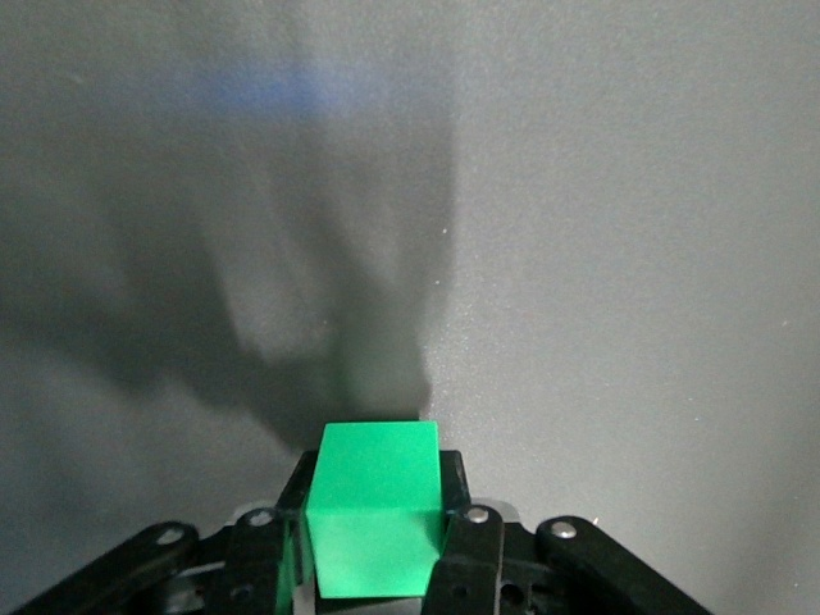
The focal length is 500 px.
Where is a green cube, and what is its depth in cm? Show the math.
Location: (373, 505)
Opposite edges: (302, 511), (443, 508)
Span in pixels = √((443 - 302)² + (511 - 508)²) = 141 px
Physical span ≈ 3.5 cm
Distance = focal length · physical span / span in pixels = 500 · 3.5 / 141 = 12.4 cm
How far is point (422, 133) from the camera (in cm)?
13.1
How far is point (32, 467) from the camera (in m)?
0.156
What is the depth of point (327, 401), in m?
0.166
